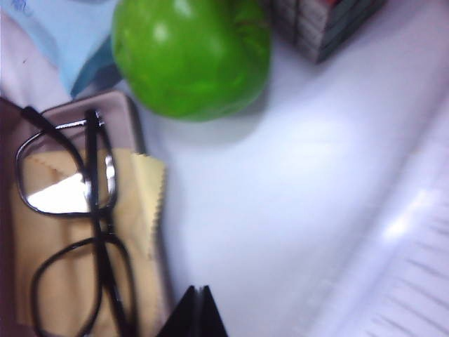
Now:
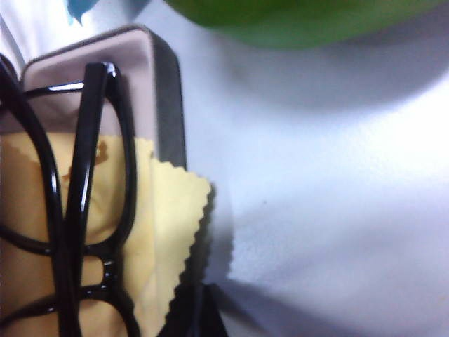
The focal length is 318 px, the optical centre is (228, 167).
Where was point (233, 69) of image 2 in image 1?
[168, 120]
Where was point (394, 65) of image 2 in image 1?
[240, 121]
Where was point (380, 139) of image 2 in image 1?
[236, 152]
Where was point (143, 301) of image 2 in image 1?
[126, 242]
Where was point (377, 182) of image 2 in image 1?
[237, 170]
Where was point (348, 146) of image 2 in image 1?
[224, 155]
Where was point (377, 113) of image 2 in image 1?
[235, 141]
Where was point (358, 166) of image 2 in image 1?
[228, 164]
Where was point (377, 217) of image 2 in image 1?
[237, 185]
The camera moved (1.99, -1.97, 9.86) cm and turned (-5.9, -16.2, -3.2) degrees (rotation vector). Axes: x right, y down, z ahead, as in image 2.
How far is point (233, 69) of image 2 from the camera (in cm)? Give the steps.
Match in image 1: (168, 120)
Lens distortion: small
Without the rotation = (168, 120) rotated by (5.9, 16.2, 3.2) degrees = (262, 86)
Disparity in x = 262 − 233 = 29 px
Pixels from centre = 262 − 228 = 34 px
Depth = (focal length × move right − pixels from centre × move ahead) ÷ disparity = (318 × 1.99 − 34 × 9.86) ÷ 29 = (632.82 − 335.24) ÷ 29 = 297.58 ÷ 29 = 10.3 cm
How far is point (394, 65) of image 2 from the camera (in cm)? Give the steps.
Match in image 1: (240, 121)
Lens distortion: small
Without the rotation = (240, 121) rotated by (5.9, 16.2, 3.2) degrees = (339, 87)
Disparity in x = 339 − 394 = -55 px
Pixels from centre = 339 − 228 = 111 px
Depth = (focal length × move right − pixels from centre × move ahead) ÷ disparity = (318 × 1.99 − 111 × 9.86) ÷ (-55) = (632.82 − 1094.46) ÷ (-55) = -461.64 ÷ (-55) = 8.4 cm
